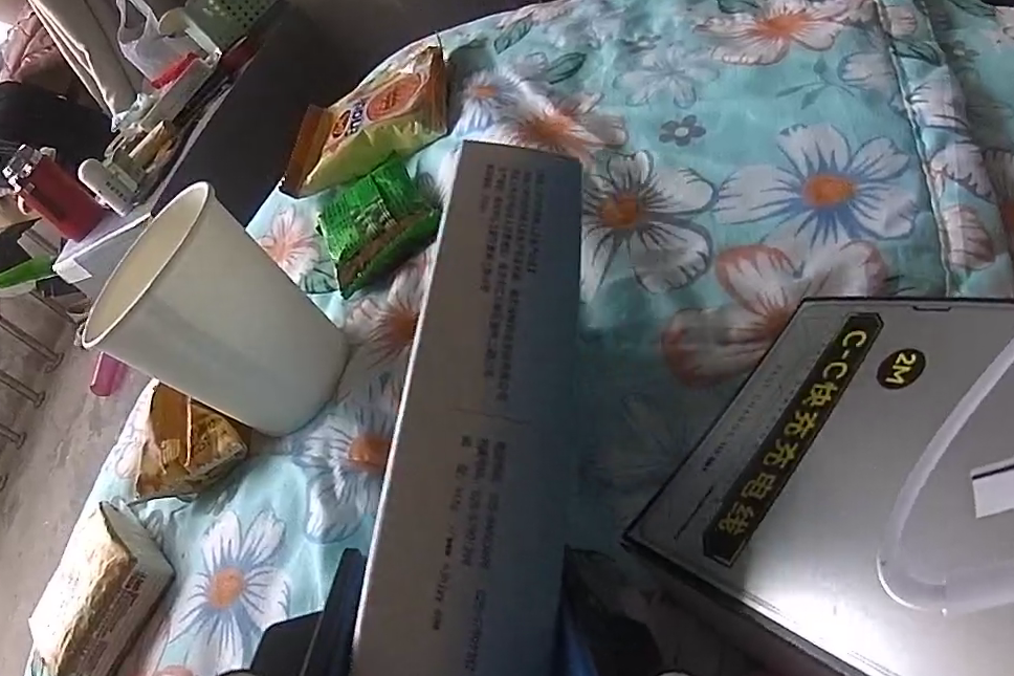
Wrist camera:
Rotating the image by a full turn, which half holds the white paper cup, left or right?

Left

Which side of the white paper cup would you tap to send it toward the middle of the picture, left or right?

Left

